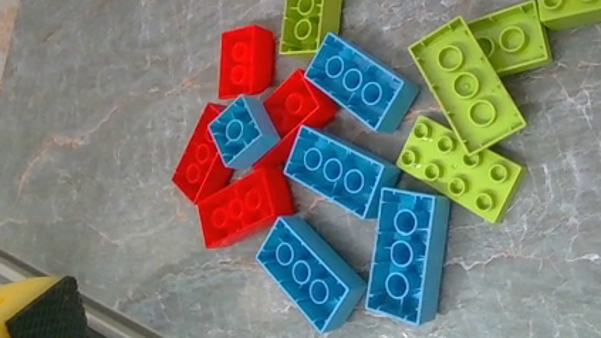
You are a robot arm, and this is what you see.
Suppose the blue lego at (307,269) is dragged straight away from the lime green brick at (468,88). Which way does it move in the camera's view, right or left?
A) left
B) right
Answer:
A
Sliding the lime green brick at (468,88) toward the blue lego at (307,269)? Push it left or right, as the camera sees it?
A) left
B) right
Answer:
A
